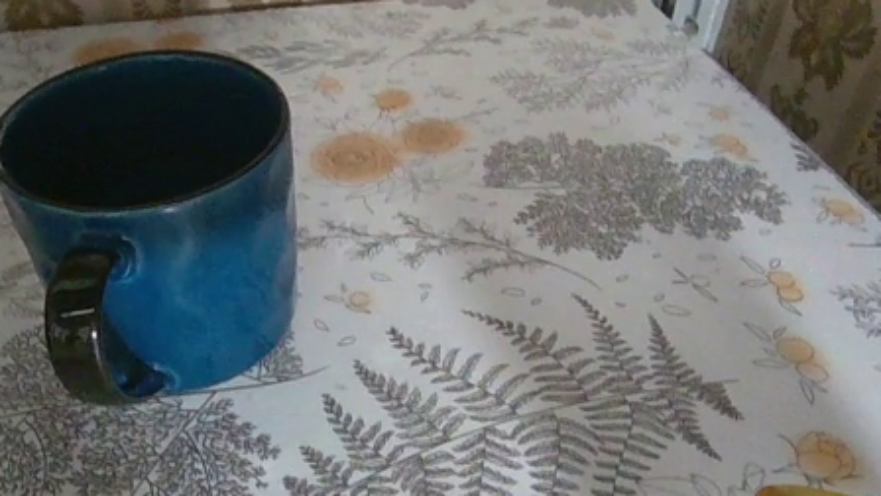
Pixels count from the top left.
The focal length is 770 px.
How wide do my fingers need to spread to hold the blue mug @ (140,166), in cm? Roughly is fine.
8
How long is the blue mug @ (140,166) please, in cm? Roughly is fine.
11
